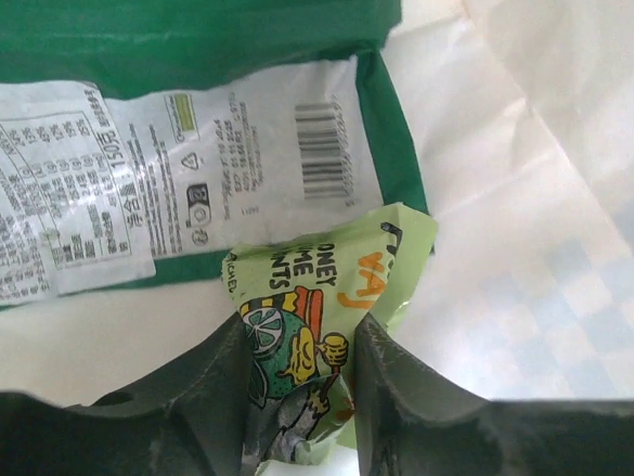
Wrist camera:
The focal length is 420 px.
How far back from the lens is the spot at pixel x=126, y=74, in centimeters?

~15.3 cm

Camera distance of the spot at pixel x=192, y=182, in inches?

~6.2 in

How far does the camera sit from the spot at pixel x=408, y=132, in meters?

~0.160 m

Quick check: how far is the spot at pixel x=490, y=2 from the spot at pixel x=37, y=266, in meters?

~0.203 m

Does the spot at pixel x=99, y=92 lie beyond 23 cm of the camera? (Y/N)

N

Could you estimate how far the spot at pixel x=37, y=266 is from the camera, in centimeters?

~15.6 cm

